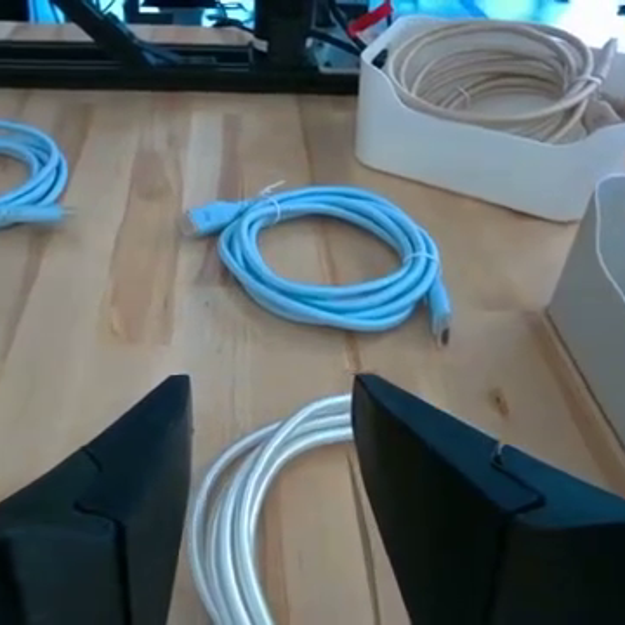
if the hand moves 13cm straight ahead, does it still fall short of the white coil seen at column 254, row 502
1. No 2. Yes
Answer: 1
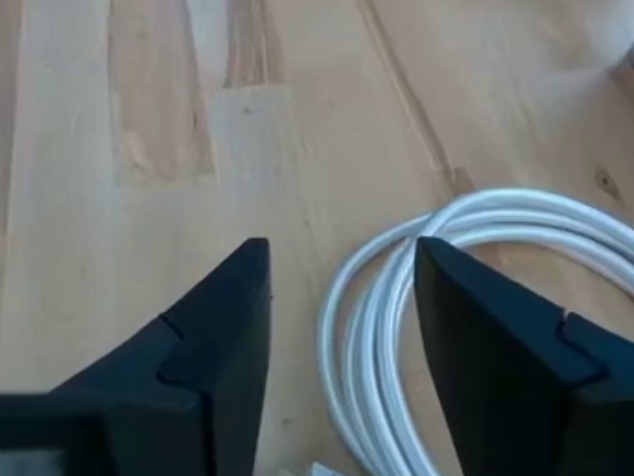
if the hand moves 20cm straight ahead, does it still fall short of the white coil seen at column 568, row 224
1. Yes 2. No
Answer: 2
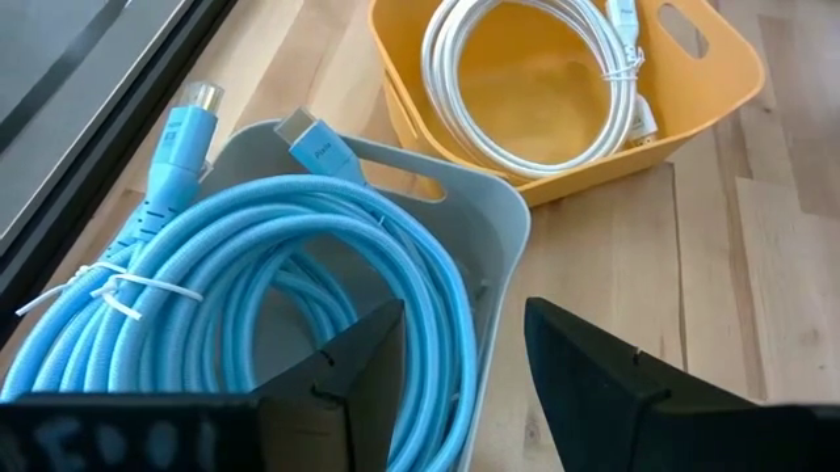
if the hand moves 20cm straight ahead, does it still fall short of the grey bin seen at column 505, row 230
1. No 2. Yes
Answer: 1
